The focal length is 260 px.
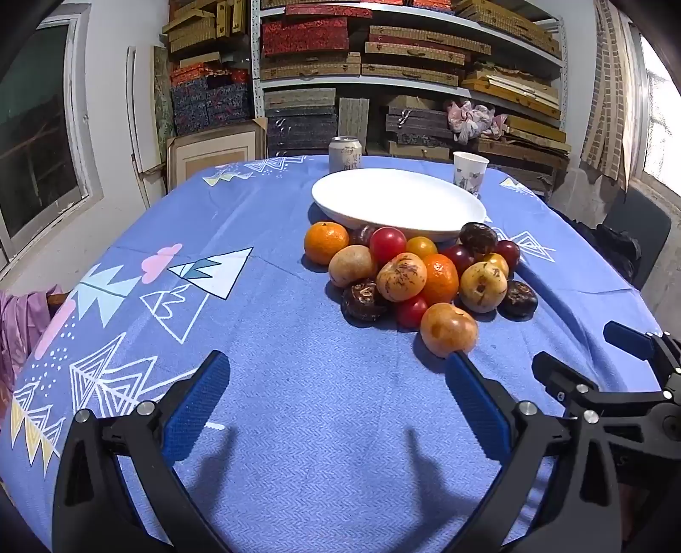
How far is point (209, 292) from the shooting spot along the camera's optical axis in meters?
0.243

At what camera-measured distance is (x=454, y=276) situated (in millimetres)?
212

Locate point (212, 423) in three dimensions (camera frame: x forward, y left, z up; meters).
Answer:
(0.137, 0.084, -0.096)

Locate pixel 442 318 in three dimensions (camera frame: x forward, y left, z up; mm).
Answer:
(170, -70, -28)

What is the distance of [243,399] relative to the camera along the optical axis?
0.155 m

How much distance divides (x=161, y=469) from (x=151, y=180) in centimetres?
168.4

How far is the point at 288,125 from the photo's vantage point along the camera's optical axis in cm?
126.2

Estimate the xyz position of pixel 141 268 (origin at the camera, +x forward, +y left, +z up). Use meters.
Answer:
(0.275, 0.264, 0.012)

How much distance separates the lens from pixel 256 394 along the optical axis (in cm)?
15.8

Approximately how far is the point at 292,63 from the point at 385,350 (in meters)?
1.454

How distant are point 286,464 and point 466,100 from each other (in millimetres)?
1670

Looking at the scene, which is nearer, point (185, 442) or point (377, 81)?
point (185, 442)

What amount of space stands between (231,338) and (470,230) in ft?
0.777

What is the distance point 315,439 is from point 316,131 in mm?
1467

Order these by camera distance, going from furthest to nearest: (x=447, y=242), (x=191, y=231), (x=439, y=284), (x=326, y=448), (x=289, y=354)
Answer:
1. (x=191, y=231)
2. (x=447, y=242)
3. (x=439, y=284)
4. (x=289, y=354)
5. (x=326, y=448)

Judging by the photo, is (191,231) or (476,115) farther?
(476,115)

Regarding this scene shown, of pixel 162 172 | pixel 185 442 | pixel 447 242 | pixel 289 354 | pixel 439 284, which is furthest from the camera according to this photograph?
pixel 162 172

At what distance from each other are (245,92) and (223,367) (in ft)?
5.248

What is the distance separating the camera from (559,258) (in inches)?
11.54

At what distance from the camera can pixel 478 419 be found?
74mm

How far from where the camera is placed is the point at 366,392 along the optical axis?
162mm

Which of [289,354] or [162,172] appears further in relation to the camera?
[162,172]

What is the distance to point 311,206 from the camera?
1.318ft
